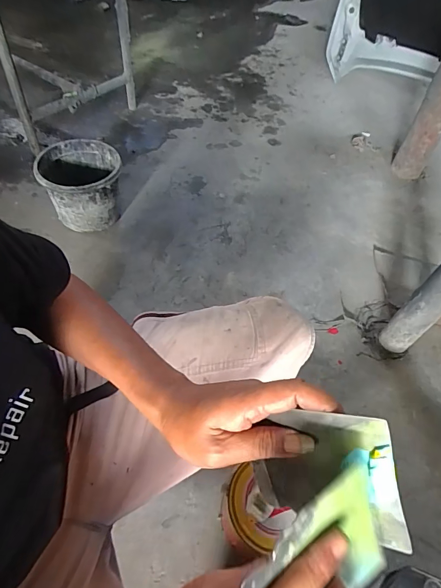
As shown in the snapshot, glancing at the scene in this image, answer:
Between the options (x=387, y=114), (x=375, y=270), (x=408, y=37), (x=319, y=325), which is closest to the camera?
(x=319, y=325)

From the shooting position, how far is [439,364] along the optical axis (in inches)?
38.19

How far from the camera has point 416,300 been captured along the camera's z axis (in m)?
0.810

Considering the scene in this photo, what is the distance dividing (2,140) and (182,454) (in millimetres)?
1506

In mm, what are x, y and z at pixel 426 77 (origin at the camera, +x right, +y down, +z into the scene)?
(886, -932, 1619)

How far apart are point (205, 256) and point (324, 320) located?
1.285 ft

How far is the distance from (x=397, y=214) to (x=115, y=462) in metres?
1.263

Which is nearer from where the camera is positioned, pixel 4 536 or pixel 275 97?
pixel 4 536

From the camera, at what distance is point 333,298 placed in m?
1.082

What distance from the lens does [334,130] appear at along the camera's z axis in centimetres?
171.6

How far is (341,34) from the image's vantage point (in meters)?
1.686

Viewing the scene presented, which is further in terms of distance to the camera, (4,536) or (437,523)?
(437,523)

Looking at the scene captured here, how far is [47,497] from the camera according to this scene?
0.390 metres

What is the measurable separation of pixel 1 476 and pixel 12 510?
4.3 centimetres

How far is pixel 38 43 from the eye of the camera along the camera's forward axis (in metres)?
2.061

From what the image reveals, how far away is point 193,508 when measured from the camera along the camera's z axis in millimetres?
737

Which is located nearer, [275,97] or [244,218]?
[244,218]

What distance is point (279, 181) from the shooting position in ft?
4.525

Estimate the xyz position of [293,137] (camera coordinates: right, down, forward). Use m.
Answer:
(0.301, -0.643, 1.550)

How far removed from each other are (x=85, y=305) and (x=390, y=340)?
2.534ft

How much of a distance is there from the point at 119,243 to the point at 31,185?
413mm

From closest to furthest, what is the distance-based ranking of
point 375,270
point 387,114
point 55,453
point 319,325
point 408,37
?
1. point 55,453
2. point 319,325
3. point 375,270
4. point 408,37
5. point 387,114

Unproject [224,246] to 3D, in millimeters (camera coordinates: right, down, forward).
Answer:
(14, -149, 1166)
